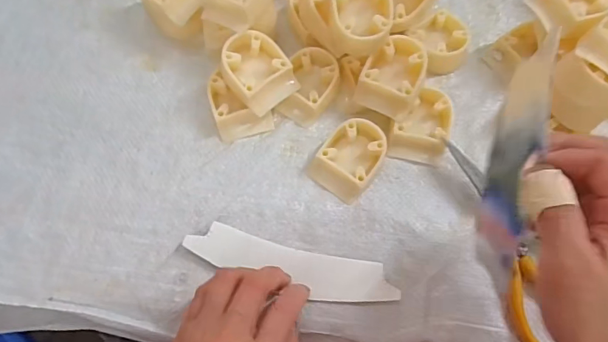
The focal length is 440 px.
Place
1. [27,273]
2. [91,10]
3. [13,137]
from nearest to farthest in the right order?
[27,273]
[13,137]
[91,10]

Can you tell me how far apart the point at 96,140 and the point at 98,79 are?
0.192ft

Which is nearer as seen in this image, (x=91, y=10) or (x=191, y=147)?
(x=191, y=147)

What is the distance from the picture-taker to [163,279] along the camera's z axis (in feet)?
1.048

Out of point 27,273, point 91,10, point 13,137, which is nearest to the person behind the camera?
point 27,273

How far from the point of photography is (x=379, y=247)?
0.331 meters

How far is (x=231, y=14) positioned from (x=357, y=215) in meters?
0.186

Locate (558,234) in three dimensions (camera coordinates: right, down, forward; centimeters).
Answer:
(12.1, 3.0, 20.8)

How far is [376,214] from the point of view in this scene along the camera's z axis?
342mm

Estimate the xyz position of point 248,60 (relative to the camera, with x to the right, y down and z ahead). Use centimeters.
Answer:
(-4.4, -8.9, 35.3)

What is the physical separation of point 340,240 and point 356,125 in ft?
0.298

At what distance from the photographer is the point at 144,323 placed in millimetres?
317

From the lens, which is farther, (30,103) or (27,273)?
(30,103)

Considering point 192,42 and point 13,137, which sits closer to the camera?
point 13,137

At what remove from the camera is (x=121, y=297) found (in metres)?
0.317

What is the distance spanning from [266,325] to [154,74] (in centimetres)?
23.7

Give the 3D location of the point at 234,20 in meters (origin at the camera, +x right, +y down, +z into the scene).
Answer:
(-0.055, -0.118, 0.345)

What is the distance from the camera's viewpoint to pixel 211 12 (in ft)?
1.174

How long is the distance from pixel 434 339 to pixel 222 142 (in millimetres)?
220

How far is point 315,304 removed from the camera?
1.045 ft

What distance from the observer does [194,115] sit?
0.372 meters

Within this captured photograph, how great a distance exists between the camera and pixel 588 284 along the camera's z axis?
0.200 m

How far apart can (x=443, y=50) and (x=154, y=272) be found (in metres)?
0.294
